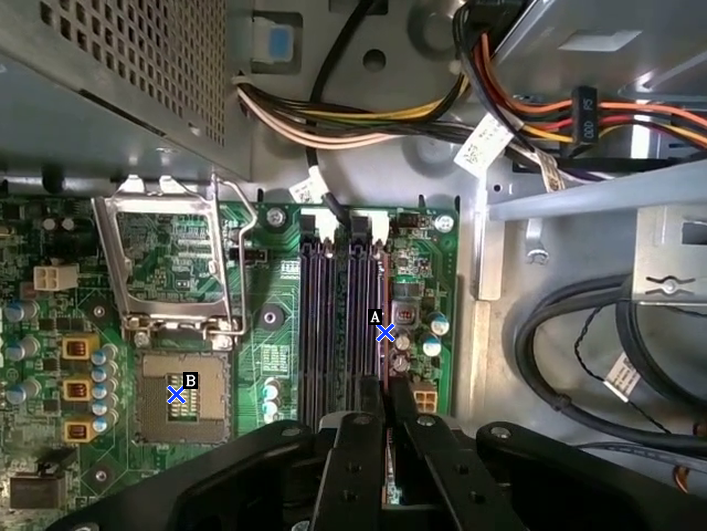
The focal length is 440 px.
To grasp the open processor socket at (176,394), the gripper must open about 39 millimetres.
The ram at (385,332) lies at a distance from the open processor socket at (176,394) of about 97 millimetres.
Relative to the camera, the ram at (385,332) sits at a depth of 181 millimetres.
